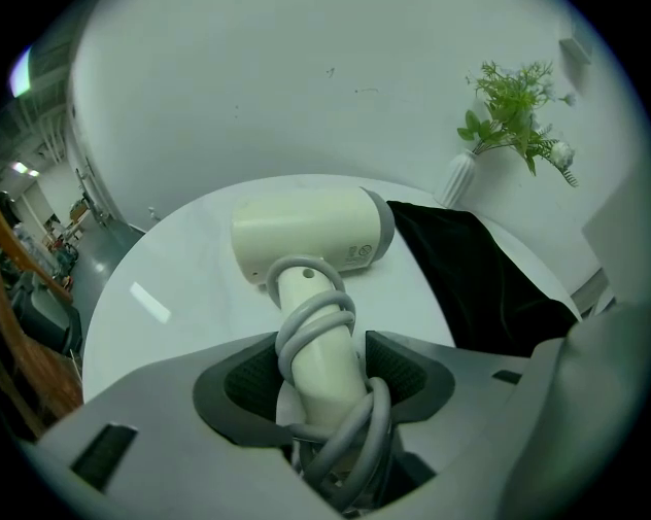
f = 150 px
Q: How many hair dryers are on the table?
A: There is one hair dryer on the table.
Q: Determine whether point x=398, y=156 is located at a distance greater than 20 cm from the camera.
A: yes
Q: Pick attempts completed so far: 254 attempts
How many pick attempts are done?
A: 254 attempts have been completed.
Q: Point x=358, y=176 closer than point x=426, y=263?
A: no
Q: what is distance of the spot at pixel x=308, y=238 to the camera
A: 11.6 cm
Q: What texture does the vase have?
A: Vertical ridges
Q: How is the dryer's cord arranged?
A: Wrapped around the handle
